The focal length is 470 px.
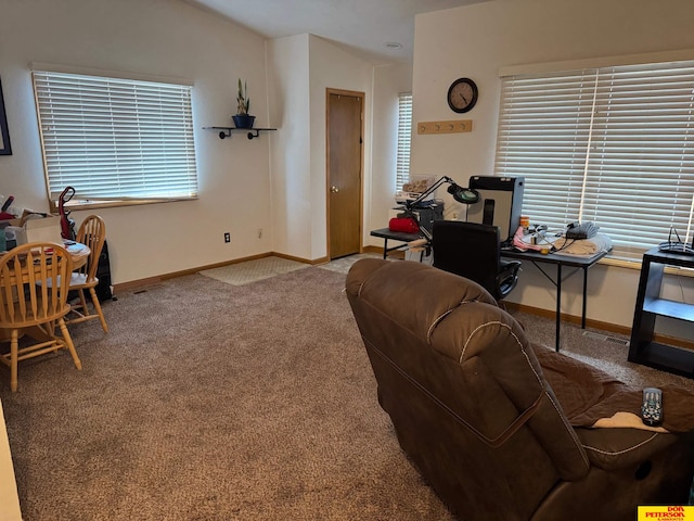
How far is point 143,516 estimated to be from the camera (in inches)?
72.4

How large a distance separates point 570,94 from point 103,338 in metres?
3.95

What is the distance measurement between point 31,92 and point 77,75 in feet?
1.30

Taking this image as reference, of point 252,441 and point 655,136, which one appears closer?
point 252,441

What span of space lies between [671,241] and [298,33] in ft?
13.1

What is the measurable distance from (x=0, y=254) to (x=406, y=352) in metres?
2.62

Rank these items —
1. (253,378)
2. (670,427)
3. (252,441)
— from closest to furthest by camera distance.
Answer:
(670,427) < (252,441) < (253,378)

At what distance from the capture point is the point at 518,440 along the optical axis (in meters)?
1.23

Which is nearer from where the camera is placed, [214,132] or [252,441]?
[252,441]

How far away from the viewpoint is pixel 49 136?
13.0 feet

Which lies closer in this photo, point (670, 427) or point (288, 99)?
point (670, 427)

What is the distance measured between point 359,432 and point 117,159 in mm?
3545

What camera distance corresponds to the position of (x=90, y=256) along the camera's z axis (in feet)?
11.5

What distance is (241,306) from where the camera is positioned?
4172 mm

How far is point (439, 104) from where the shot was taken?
4195 mm

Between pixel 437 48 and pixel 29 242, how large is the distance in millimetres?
3455

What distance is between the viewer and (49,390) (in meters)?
2.73

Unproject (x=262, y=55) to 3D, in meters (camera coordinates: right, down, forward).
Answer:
(-0.97, -2.37, 5.43)

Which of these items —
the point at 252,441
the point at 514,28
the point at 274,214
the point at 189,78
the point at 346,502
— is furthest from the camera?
the point at 274,214

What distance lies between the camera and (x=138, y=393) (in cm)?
273

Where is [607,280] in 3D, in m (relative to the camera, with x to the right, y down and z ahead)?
(1.98, 0.15, 3.56)

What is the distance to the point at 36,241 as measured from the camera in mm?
2832

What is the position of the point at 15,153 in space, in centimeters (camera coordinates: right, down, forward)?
(-269, -87, 380)
